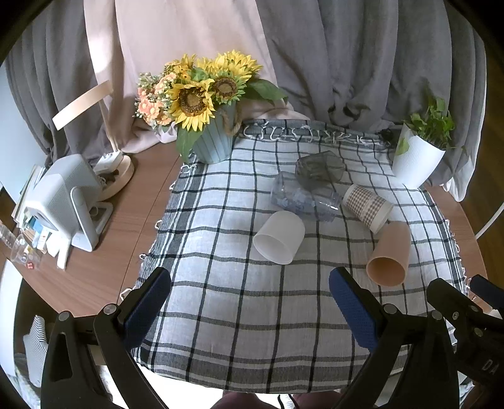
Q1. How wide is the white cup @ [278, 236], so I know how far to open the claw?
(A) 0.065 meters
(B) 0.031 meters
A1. (A)

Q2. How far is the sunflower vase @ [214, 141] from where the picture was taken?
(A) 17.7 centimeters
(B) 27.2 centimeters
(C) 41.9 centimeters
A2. (C)

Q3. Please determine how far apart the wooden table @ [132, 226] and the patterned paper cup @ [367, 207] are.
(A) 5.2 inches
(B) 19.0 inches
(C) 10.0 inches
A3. (B)

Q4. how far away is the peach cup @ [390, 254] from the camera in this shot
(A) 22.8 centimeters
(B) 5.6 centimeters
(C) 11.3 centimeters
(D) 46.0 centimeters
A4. (A)

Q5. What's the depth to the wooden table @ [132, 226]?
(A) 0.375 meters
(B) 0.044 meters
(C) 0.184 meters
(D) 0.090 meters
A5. (A)

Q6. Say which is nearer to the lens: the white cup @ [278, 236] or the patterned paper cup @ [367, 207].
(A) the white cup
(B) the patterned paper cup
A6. (A)

